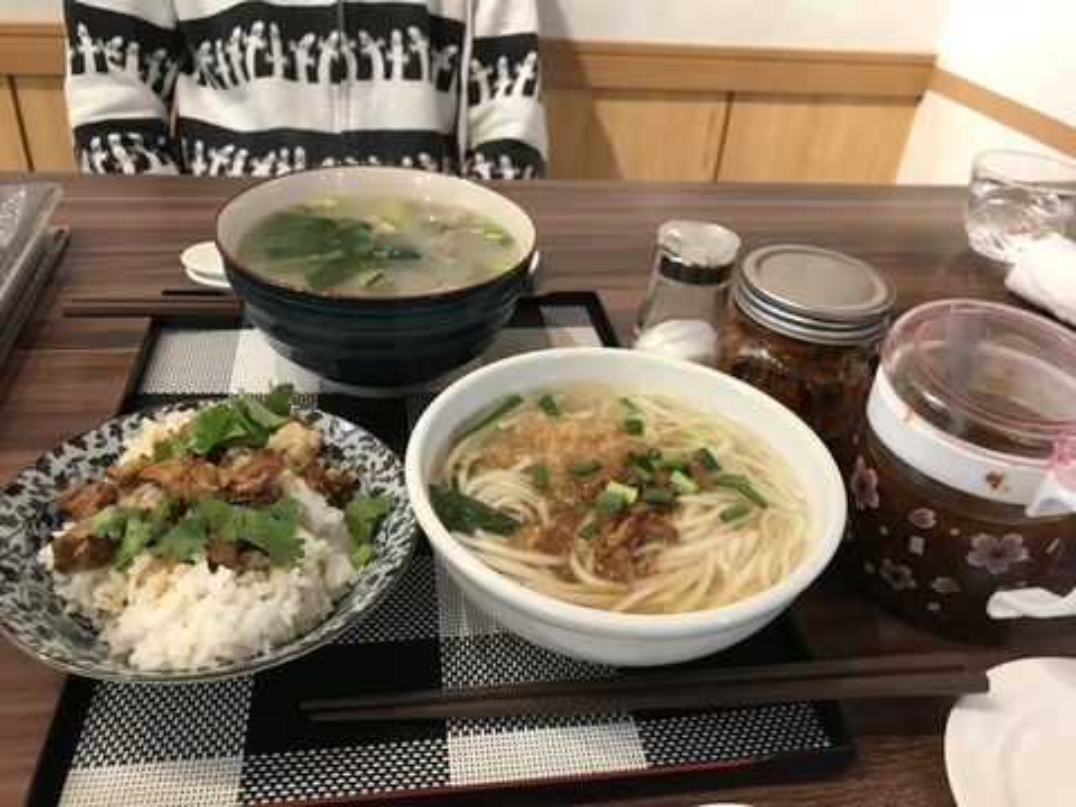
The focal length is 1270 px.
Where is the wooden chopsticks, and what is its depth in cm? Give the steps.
Pixel: (671, 693)
Edges: (301, 707), (980, 673)
Size in the image = sqrt((980 - 301)**2 + (707 - 673)**2) = 680 px
Real size ~ 21.8 cm
Depth = focal length * real size / size in the image = 1270 * 21.8 / 680 = 40.7 cm
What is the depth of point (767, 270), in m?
0.513
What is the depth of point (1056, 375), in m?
0.455
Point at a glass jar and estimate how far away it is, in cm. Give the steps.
Pixel: (808, 335)
Edges: (781, 247), (846, 467)
Size in the image = sqrt((846 - 781)**2 + (467 - 247)**2) = 229 px
Real size ~ 9.2 cm
Depth = focal length * real size / size in the image = 1270 * 9.2 / 229 = 51.0 cm
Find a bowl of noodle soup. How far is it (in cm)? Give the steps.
Pixel: (622, 501)
Edges: (406, 469), (837, 536)
Size in the image = sqrt((837 - 406)**2 + (536 - 469)**2) = 436 px
Real size ~ 15.7 cm
Depth = focal length * real size / size in the image = 1270 * 15.7 / 436 = 45.7 cm
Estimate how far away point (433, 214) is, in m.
0.588
